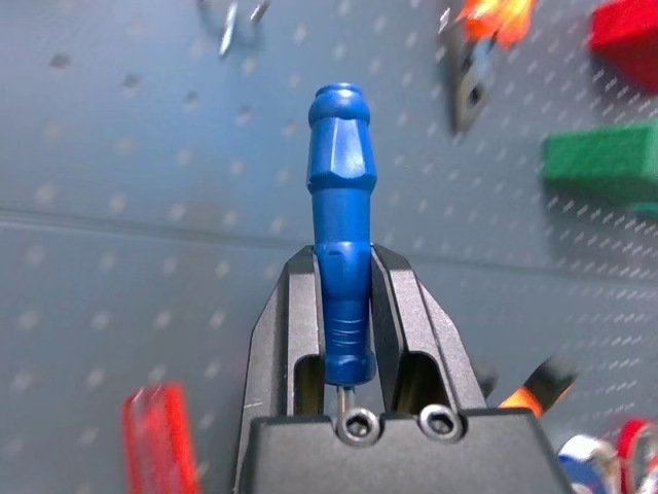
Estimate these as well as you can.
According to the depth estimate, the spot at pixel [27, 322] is 14.6 centimeters from the camera.
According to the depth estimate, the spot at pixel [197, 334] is 17.9 centimeters from the camera.
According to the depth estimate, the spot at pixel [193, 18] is 17.1 centimeters from the camera.
